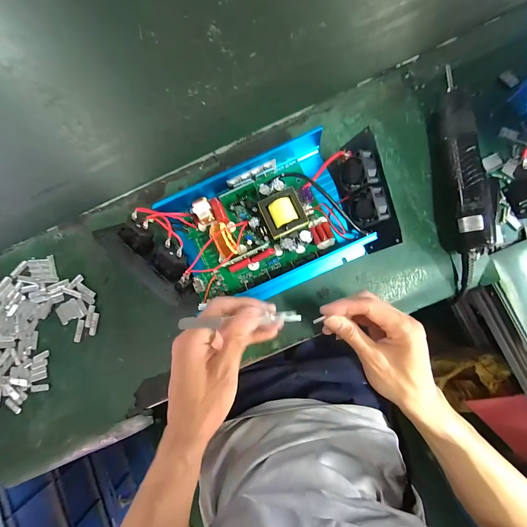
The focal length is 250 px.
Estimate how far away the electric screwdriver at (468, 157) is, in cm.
29.2
